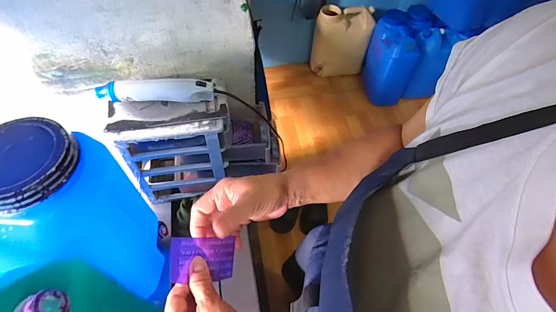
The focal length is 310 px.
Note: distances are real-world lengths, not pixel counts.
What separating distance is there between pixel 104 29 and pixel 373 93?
1.605 meters

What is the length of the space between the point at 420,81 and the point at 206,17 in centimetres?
160.0

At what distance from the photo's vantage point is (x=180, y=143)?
2.114ft

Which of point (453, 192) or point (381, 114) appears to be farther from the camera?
point (381, 114)

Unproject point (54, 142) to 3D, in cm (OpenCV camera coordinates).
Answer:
(-26.0, -1.5, 35.7)

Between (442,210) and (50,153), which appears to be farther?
(50,153)

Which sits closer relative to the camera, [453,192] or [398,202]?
[453,192]

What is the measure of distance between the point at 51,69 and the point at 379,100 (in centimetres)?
173.8

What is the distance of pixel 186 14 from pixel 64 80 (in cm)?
29.3

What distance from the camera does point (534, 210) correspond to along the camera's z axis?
170 mm

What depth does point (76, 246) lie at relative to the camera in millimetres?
392

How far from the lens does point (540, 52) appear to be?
0.208 meters

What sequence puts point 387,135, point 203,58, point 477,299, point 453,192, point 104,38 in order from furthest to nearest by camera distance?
point 203,58, point 104,38, point 387,135, point 453,192, point 477,299

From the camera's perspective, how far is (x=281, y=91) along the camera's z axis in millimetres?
1985

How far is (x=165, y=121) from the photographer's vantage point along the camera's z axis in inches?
23.95

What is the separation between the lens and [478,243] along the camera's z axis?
0.194 meters

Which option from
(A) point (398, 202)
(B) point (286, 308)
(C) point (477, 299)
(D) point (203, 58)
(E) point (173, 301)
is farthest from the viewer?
(B) point (286, 308)

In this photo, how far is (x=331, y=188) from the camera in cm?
39.9

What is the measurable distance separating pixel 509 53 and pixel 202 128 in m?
0.499

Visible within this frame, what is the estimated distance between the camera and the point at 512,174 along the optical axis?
189 millimetres

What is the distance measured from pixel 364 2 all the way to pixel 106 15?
1.793 m

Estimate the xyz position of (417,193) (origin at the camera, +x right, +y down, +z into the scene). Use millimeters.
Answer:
(116, 31, 253)

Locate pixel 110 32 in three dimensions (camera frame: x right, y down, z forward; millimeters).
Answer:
(-310, -229, 566)
